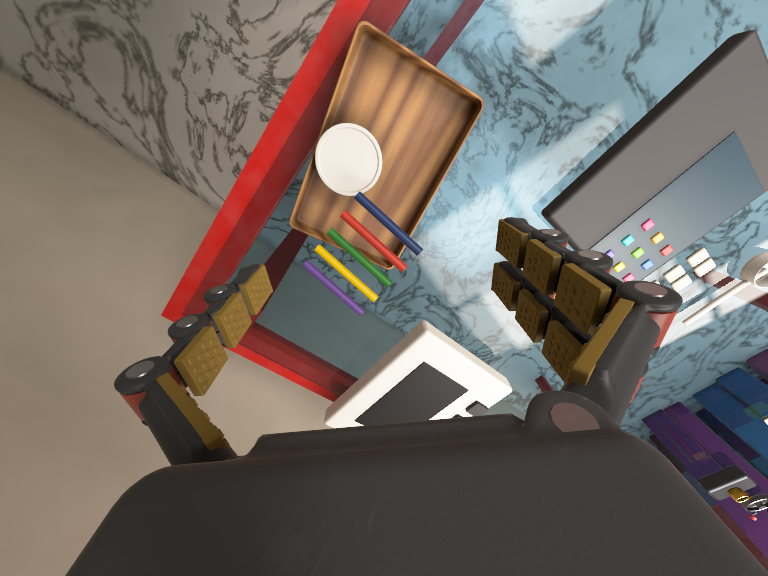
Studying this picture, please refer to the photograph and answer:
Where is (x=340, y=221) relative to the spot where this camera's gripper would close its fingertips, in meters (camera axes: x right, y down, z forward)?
(-0.077, -0.108, 0.350)

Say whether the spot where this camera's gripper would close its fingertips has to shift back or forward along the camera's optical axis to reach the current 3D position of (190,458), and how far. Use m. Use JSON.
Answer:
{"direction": "back", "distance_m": 0.099}

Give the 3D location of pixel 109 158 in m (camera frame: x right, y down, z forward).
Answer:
(-1.126, -0.531, 1.175)

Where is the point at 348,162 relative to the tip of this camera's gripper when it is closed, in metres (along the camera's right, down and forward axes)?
(-0.052, -0.176, 0.262)

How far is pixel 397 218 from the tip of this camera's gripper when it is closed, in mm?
369

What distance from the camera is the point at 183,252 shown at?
1.082m

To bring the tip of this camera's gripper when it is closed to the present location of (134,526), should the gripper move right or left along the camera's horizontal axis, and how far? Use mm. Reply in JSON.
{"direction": "left", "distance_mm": 34}

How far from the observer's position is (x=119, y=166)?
1.181 m

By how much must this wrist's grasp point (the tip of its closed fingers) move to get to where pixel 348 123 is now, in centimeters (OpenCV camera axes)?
(-4.8, -22.0, 23.6)

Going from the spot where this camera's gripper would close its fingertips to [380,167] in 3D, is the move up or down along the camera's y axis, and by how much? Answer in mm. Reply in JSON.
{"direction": "up", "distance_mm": 170}

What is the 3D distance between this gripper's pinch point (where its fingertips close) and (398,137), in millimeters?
366

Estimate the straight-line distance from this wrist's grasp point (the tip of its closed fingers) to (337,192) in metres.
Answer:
0.321

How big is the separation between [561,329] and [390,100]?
0.440m

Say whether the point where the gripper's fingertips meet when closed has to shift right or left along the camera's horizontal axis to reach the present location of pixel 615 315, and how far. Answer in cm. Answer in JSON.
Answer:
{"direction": "right", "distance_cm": 6.4}

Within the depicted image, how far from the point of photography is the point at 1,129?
3.060 ft

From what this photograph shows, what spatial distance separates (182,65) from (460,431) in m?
1.653

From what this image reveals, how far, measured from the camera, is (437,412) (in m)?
0.673

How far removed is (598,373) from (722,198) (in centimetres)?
69.8

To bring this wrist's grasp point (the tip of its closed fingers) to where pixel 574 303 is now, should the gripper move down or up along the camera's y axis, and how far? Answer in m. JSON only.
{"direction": "down", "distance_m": 0.018}

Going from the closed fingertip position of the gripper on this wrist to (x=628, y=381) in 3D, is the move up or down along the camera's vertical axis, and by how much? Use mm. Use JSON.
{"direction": "down", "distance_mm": 34}
